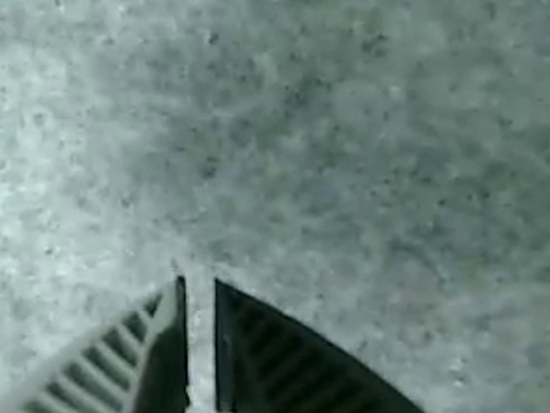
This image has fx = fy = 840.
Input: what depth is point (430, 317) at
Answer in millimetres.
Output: Roughly 134 millimetres
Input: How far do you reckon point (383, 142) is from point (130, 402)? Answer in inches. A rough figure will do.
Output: Roughly 2 inches
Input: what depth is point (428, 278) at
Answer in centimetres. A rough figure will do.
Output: Roughly 13 centimetres
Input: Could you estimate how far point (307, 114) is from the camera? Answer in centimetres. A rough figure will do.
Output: Roughly 13 centimetres
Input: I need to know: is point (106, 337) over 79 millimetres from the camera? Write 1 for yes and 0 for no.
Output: 1
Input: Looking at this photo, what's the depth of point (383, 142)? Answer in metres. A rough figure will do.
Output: Roughly 0.13 metres
